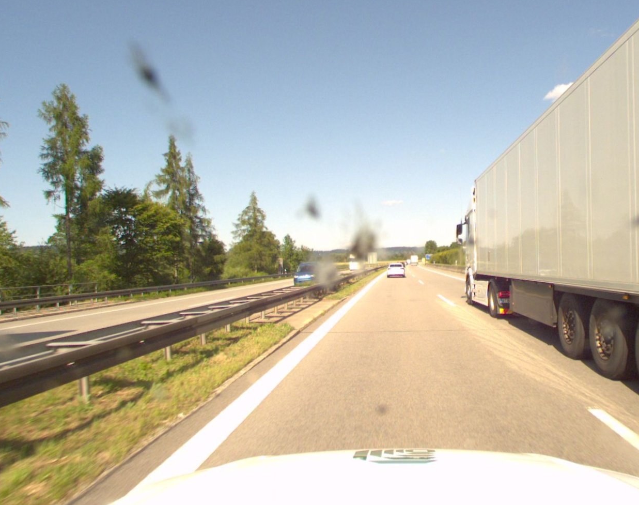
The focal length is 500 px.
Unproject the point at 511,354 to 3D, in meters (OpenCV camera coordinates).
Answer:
(3.10, 1.61, 7.63)

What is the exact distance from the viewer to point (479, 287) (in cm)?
1480

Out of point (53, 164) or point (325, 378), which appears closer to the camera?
point (325, 378)

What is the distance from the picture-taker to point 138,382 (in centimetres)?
643

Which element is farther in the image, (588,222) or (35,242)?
(35,242)

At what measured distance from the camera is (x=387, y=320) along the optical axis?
12.7 meters

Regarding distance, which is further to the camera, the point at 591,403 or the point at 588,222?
the point at 588,222

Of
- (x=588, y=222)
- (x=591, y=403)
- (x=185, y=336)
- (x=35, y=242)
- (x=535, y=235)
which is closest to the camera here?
(x=591, y=403)

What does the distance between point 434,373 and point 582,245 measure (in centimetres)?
266

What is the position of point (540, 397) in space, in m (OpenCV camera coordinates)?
(2.47, 1.59, 5.24)

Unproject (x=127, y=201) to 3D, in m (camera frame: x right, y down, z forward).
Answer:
(-12.98, -3.47, 37.29)

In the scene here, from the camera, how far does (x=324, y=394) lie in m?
5.81

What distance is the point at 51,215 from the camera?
3514 cm

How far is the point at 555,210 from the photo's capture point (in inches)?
296

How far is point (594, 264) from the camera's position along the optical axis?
595 cm

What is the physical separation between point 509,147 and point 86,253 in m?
29.6

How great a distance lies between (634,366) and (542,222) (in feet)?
11.4

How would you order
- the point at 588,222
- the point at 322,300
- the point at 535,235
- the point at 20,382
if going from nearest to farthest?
the point at 20,382
the point at 588,222
the point at 535,235
the point at 322,300

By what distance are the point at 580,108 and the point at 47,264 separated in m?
31.6

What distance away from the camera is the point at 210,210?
51923 mm

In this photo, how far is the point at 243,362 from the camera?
297 inches

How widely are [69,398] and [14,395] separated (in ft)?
5.69

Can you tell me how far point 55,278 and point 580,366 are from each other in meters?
29.7
